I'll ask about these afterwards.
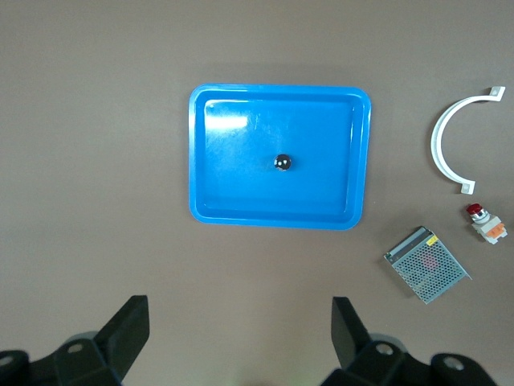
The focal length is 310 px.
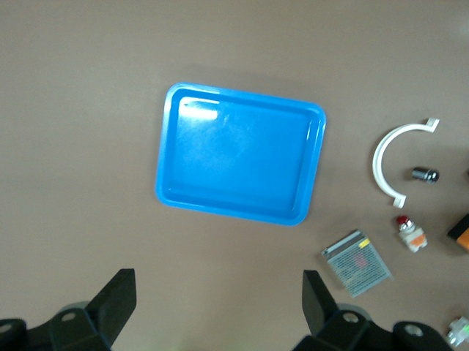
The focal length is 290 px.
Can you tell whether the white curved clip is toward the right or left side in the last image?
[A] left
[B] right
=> B
